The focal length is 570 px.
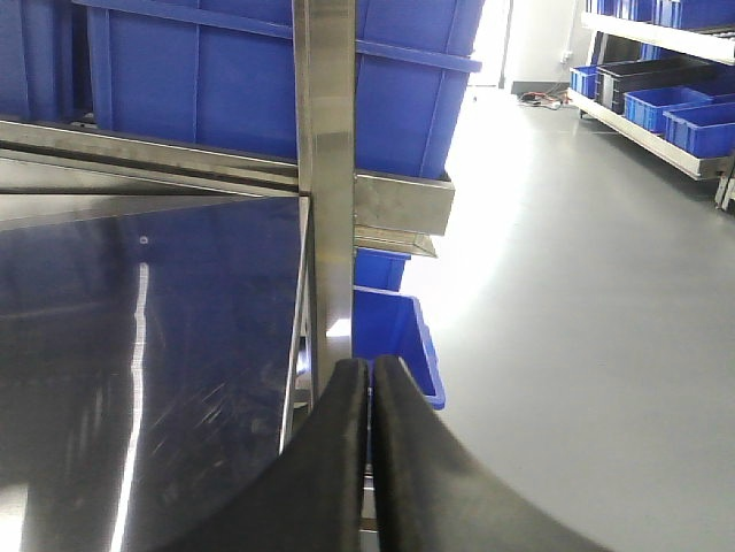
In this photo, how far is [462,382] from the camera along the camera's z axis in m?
1.60

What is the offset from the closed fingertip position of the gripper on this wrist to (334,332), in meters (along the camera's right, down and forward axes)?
(-0.043, 0.069, 0.628)

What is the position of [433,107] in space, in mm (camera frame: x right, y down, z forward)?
(84, -190, 722)

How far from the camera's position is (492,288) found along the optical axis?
2.08m

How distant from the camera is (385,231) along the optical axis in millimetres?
774

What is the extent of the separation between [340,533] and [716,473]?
157.3cm

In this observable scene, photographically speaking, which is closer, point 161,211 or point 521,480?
point 161,211

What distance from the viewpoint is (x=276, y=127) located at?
72.2 cm

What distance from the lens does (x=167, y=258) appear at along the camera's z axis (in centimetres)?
51.6

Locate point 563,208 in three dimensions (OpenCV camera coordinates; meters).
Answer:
(0.962, -0.241, 2.804)

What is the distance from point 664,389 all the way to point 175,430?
5.226 feet

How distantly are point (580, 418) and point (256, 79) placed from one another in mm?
1217

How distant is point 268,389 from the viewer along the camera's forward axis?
1.182ft

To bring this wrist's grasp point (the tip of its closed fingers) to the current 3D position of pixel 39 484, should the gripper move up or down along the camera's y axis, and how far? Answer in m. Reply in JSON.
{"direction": "down", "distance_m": 0.083}

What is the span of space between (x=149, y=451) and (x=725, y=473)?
144.3cm

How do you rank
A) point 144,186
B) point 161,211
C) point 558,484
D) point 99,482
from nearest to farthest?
point 99,482
point 161,211
point 144,186
point 558,484

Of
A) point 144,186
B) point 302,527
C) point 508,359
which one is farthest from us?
point 508,359

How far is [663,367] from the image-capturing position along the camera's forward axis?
5.511ft

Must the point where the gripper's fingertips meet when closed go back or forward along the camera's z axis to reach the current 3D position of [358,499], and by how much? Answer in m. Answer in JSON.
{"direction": "back", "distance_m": 0.044}

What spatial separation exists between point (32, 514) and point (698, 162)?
3.18 metres

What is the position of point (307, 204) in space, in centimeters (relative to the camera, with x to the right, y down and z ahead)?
(-6.8, -6.1, 64.2)

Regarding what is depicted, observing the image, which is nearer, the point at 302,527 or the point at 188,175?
the point at 302,527

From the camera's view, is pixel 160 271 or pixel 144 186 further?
pixel 144 186

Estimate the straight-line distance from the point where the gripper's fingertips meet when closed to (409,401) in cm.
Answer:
2.6

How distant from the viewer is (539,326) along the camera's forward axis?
186.4 cm

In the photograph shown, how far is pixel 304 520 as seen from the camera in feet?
0.21

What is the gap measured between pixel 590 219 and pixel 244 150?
230.2 centimetres
